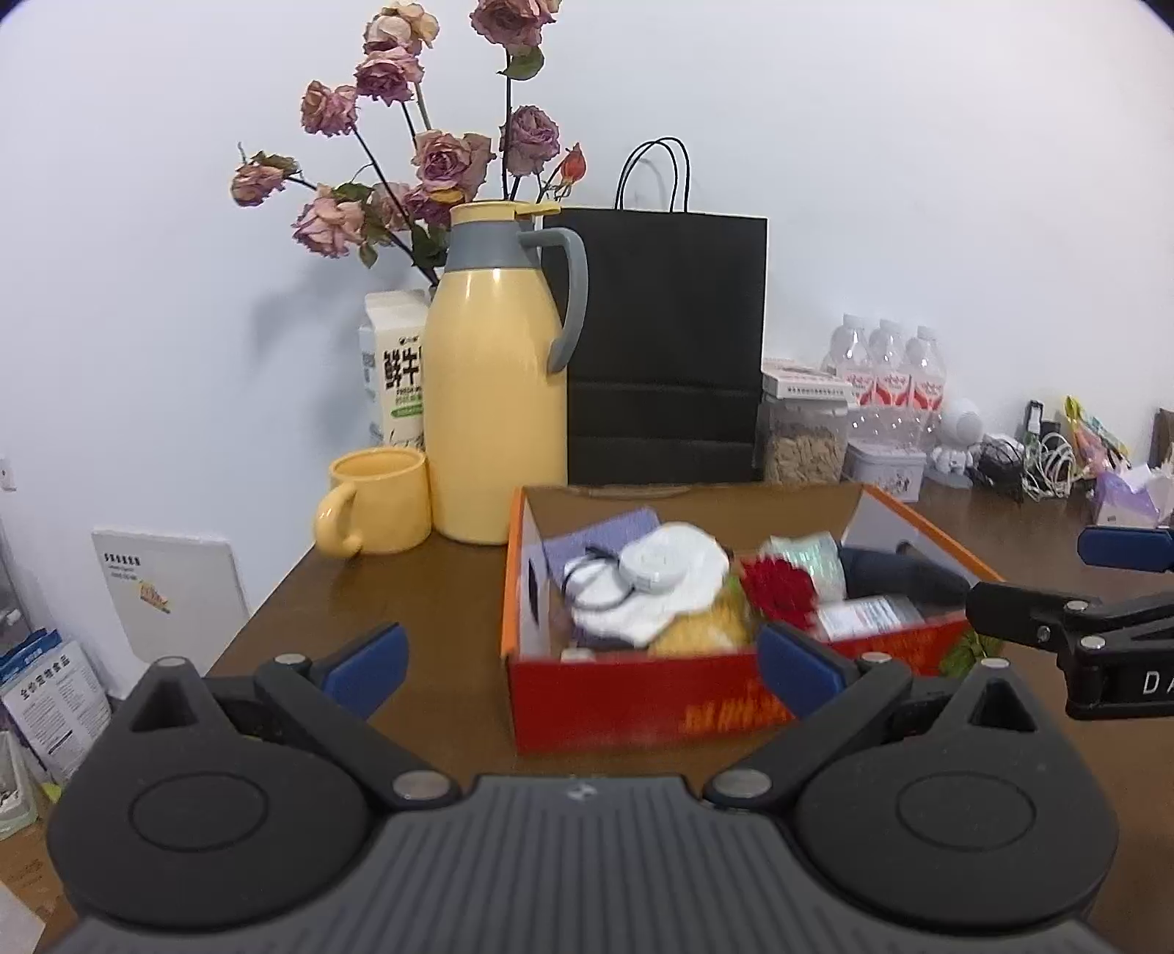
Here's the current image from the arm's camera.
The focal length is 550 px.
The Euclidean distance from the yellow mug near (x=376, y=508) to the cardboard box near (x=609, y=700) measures 11.9 inches.
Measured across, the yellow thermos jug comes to 5.1 inches.
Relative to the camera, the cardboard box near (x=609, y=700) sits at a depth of 9.9 inches.
